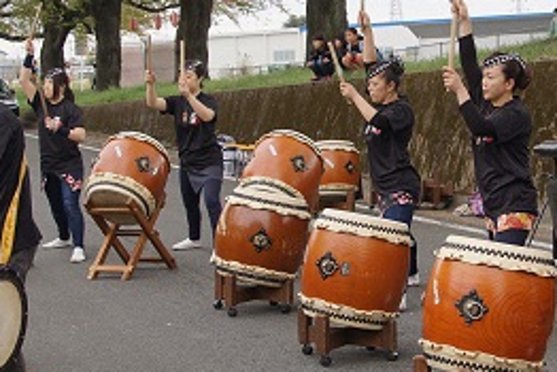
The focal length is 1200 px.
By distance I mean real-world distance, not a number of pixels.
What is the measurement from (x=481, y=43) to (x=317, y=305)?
22.7 m

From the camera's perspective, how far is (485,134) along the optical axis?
734 centimetres

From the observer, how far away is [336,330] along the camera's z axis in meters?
7.57

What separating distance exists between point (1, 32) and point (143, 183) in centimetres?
4901

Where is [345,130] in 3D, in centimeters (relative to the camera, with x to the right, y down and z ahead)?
(109, -90, 1948)

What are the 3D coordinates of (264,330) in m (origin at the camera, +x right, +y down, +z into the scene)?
(-0.09, 1.02, 8.55)

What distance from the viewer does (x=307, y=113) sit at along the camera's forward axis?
69.8 ft

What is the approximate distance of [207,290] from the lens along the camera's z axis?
10.2m

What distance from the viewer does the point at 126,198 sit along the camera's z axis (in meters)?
10.6

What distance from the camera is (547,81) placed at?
14644 mm

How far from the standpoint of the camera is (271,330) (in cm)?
854

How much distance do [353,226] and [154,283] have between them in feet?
12.1

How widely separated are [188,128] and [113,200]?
4.18 feet

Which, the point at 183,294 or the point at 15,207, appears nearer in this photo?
the point at 15,207

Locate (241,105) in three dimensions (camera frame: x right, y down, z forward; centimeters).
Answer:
(-76, -166, 2469)

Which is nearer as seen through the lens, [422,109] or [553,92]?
[553,92]

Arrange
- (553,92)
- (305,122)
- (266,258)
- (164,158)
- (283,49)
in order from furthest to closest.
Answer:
1. (283,49)
2. (305,122)
3. (553,92)
4. (164,158)
5. (266,258)

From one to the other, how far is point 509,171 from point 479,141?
28cm

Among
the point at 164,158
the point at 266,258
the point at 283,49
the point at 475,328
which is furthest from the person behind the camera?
the point at 283,49

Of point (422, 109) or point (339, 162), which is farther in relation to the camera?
point (422, 109)

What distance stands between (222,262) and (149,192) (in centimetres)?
205

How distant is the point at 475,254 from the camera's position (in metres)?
5.94

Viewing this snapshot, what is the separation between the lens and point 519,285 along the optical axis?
5.82 m
